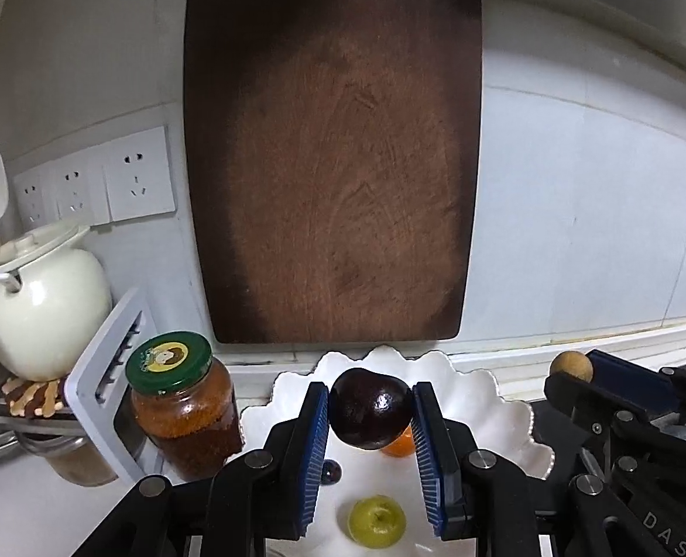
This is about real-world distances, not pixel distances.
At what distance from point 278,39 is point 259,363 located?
356mm

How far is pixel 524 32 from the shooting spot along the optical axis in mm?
263

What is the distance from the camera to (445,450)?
0.257 ft

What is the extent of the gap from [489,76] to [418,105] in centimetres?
9.0

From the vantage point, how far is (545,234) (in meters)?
0.358

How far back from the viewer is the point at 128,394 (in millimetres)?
295

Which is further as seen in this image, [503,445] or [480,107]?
[503,445]

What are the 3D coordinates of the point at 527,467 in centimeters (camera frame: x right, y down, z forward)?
(16.2, 16.8, 25.7)

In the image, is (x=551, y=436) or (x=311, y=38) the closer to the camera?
(x=311, y=38)

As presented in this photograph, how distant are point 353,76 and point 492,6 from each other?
166mm

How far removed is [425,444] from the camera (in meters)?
0.085

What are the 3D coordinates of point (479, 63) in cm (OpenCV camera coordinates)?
(11.5, -19.2, 25.9)

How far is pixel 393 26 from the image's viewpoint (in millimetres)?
248

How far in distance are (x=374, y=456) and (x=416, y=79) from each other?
35.8 centimetres

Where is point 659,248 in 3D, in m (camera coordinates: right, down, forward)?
(0.448, -0.052, 0.363)

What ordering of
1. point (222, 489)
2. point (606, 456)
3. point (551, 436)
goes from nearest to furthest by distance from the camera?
point (222, 489), point (606, 456), point (551, 436)

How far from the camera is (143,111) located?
294 millimetres

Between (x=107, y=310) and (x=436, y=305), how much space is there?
341 millimetres

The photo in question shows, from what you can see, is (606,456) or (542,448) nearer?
(606,456)

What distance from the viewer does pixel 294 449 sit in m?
0.082

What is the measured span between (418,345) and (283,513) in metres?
0.367

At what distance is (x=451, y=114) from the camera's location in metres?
0.280

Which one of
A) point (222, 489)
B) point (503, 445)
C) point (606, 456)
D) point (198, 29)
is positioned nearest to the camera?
point (222, 489)
